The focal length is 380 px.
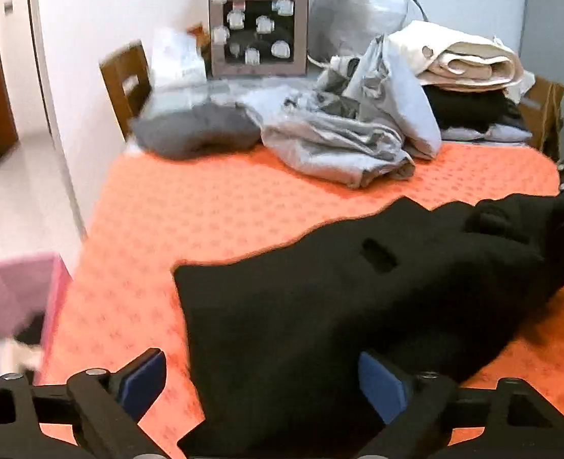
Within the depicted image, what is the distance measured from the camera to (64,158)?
1259mm

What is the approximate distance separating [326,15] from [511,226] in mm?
1047

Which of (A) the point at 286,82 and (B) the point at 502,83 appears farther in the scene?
(A) the point at 286,82

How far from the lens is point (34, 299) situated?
0.55 m

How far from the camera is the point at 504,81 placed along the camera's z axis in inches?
23.45

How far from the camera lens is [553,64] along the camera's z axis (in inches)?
45.63

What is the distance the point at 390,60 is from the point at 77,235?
1664mm

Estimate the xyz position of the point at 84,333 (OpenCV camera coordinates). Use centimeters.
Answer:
(-15.5, 7.9, 26.4)

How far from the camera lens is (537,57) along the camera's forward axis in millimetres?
1232

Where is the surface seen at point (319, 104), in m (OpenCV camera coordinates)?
(0.063, -0.204, 0.600)

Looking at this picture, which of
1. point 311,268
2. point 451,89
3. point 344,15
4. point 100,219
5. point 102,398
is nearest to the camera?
point 102,398

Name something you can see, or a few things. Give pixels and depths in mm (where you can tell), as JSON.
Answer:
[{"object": "orange tablecloth", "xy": [217, 209], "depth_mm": 421}, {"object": "black garment", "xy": [370, 295]}]

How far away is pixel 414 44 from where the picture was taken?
23.31 inches

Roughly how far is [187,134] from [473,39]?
20.54 inches

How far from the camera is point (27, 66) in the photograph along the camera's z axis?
2631 millimetres

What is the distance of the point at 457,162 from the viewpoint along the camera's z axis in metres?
0.57

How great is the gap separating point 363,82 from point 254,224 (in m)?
0.27

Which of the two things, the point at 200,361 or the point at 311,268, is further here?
the point at 311,268
